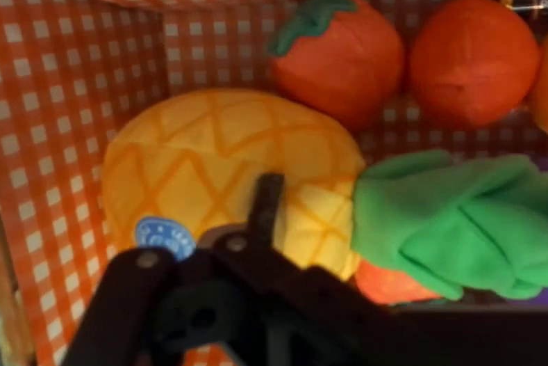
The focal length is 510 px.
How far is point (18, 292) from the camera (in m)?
0.153
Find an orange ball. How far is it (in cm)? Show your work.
Location: (476, 51)
Opposite edges: (433, 122), (508, 9)
Span in pixels = √((508 − 433)² + (122 − 9)²) = 136 px
Physical span ≈ 5.0 cm
Distance = focal length × physical span / span in pixels = 510 × 5.0 / 136 = 18.8 cm
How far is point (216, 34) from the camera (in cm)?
22.6
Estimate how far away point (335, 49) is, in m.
0.179
